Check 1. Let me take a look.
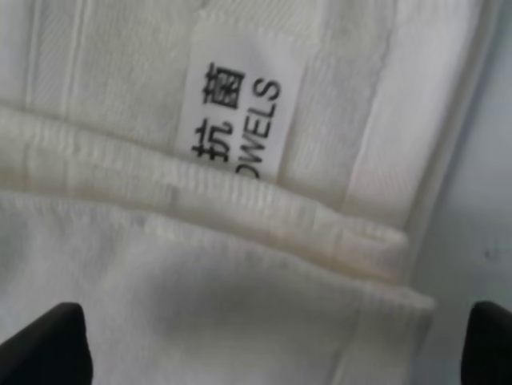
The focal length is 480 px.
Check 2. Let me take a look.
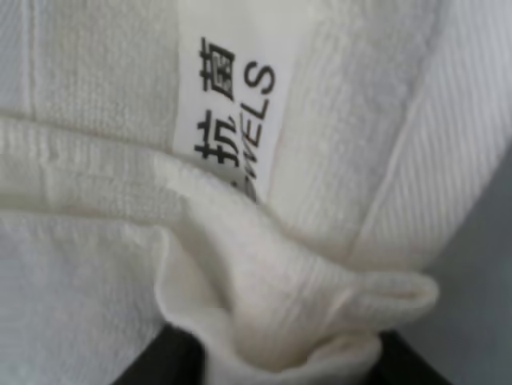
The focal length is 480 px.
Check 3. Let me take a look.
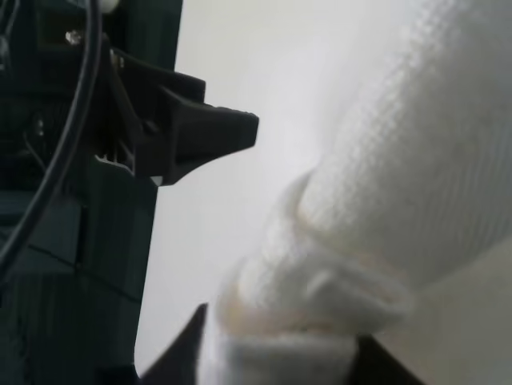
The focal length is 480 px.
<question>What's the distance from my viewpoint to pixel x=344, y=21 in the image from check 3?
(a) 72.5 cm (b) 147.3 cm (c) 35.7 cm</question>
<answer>(c) 35.7 cm</answer>
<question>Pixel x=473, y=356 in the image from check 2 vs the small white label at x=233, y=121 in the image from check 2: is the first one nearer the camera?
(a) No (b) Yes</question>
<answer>(a) No</answer>
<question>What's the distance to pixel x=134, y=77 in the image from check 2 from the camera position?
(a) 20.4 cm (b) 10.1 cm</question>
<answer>(b) 10.1 cm</answer>
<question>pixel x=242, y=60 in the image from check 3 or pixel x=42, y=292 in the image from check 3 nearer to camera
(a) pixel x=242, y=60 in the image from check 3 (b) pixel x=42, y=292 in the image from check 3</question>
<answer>(a) pixel x=242, y=60 in the image from check 3</answer>
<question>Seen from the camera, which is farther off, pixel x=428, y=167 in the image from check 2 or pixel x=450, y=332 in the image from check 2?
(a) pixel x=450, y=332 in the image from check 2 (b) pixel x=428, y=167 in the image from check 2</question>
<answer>(a) pixel x=450, y=332 in the image from check 2</answer>
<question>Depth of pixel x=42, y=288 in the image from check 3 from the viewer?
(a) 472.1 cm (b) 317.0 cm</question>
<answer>(b) 317.0 cm</answer>
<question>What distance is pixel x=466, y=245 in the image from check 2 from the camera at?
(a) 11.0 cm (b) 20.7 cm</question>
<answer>(a) 11.0 cm</answer>
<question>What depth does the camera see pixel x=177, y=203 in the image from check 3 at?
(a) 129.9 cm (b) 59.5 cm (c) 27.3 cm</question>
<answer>(b) 59.5 cm</answer>
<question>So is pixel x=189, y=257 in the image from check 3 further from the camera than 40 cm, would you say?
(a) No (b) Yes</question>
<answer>(b) Yes</answer>
